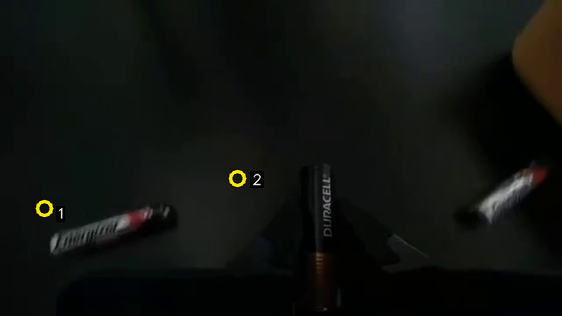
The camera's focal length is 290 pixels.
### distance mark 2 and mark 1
3 inches

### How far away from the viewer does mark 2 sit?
5 inches

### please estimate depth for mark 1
5 inches

